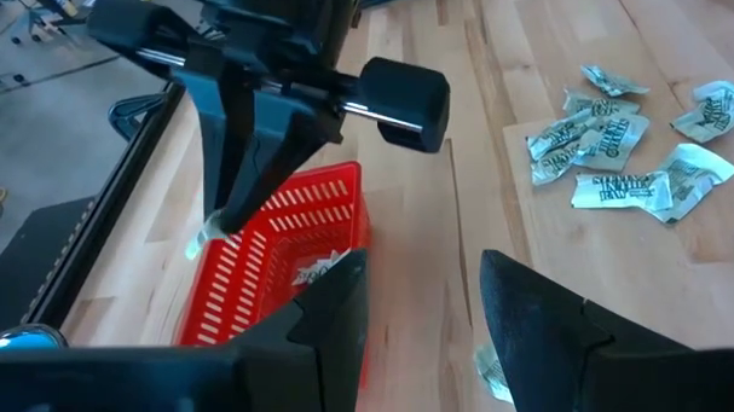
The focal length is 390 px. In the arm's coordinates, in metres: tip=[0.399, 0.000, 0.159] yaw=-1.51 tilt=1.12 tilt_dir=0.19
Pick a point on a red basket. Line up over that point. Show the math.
Red basket: pixel (310, 222)
Spot straight below the gripper: (482, 411)
Gap right in the image ≈ -0.114 m
Gap up in the image ≈ 0.143 m
Image right, in the arm's axes = (cos(yaw), sin(yaw)) = (cos(-1.51), sin(-1.51)) = (0.061, -0.998)
Image up, in the arm's axes = (-sin(yaw), cos(yaw)) = (0.998, 0.061)
Move = gap right * image right + gap up * image up = -0.114 * (0.061, -0.998) + 0.143 * (0.998, 0.061) = (0.136, 0.122) m
New position = tip + move = (0.399, 0.000) + (0.136, 0.122) = (0.535, 0.122) m
Length of the move = sqrt(0.136^2 + 0.122^2) = 0.183 m
Lined up to begin with (within 0.02 m)? 0.183 >= 0.02, so no
